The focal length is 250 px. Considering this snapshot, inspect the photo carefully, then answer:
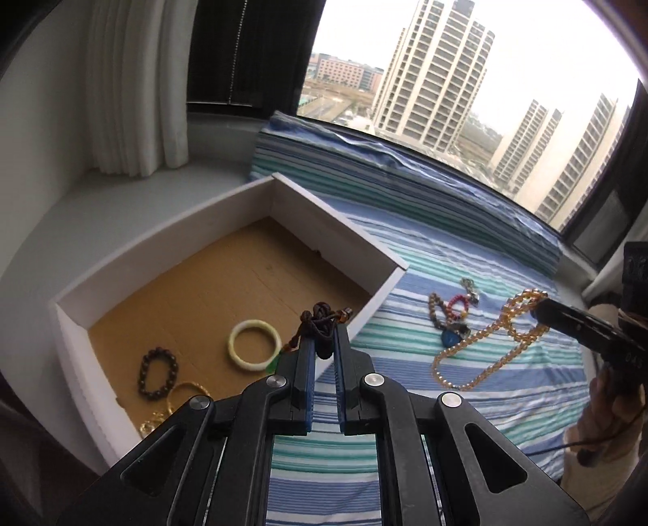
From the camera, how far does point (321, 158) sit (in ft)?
1.974

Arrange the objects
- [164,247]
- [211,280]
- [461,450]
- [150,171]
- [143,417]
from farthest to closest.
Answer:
[150,171], [211,280], [164,247], [143,417], [461,450]

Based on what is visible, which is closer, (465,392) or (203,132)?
(465,392)

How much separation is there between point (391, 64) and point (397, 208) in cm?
44.4

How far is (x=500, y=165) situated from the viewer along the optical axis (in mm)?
683

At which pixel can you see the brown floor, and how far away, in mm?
[320,283], 450 mm

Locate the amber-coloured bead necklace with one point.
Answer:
(486, 348)

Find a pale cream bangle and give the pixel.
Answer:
(254,345)

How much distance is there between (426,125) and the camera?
0.650m

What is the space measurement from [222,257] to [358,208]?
369 mm

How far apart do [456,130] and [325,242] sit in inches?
24.30

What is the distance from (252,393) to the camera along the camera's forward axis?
7.4 cm

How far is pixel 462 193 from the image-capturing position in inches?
24.65

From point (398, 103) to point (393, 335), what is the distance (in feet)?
2.164

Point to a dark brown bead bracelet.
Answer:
[157,372]

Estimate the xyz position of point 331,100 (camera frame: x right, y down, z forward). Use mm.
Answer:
(30, -507, 632)

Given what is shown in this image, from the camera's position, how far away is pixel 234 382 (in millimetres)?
305

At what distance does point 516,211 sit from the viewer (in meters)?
0.686

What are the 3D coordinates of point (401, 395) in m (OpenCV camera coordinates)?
(0.026, 0.041, 0.071)

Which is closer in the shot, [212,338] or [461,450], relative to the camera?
[461,450]

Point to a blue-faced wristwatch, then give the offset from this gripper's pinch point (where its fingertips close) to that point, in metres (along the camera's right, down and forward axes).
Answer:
[452,336], offset (0.245, 0.094, 0.280)

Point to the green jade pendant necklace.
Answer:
(320, 324)

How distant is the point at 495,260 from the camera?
0.656 meters
